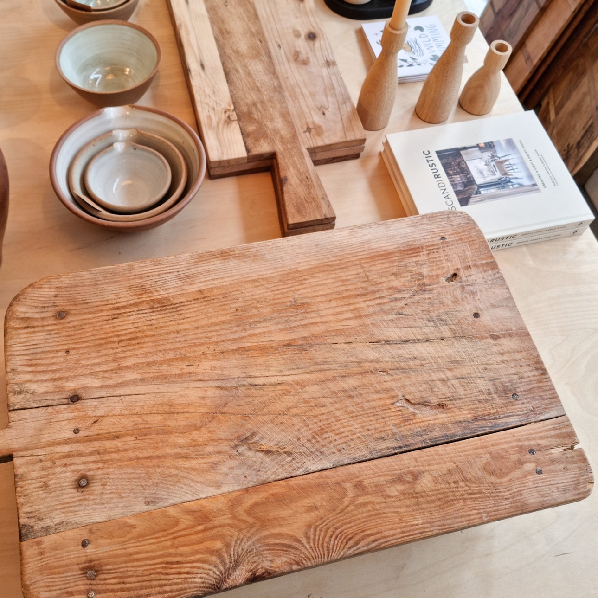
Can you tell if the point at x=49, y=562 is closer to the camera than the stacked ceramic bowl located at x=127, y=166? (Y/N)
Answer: Y
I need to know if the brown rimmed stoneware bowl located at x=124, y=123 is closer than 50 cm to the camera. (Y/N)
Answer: N
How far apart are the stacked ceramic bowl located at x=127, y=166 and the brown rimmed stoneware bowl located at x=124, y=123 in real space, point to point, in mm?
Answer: 59
